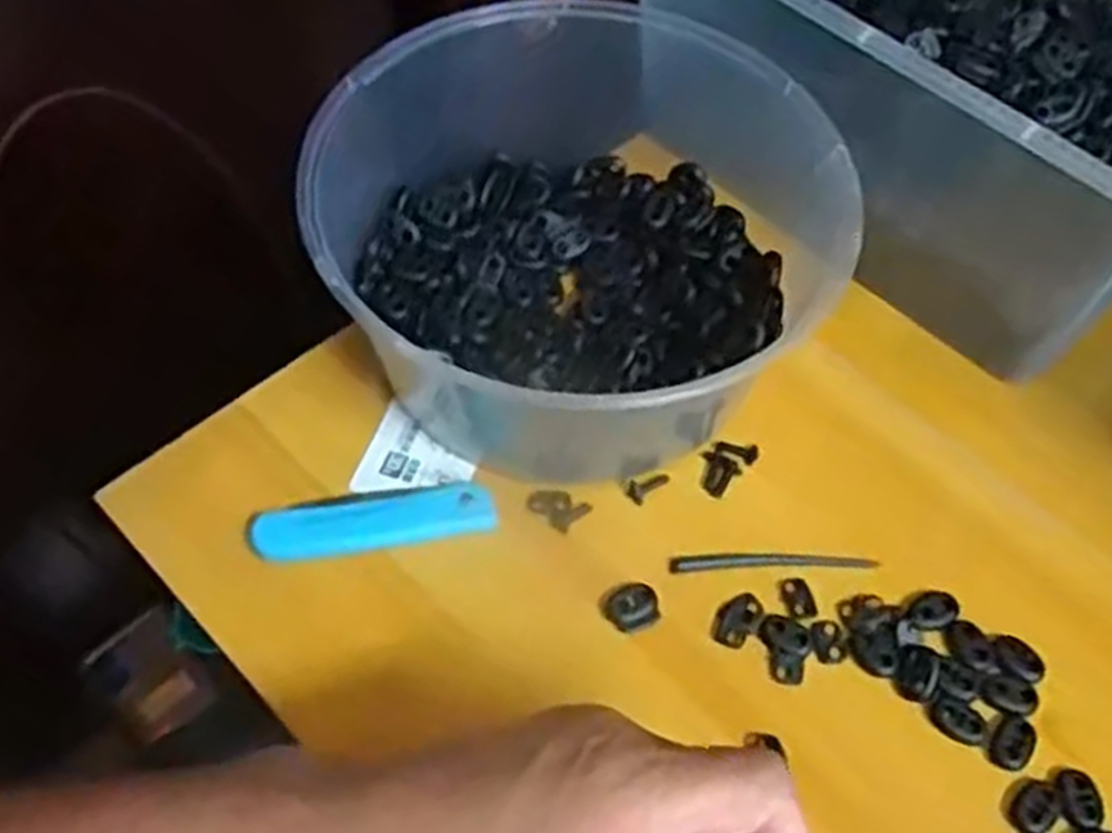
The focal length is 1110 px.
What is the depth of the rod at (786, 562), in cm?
47.3
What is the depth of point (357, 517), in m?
0.467
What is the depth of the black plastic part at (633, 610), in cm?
45.3
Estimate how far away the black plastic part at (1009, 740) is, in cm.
42.7
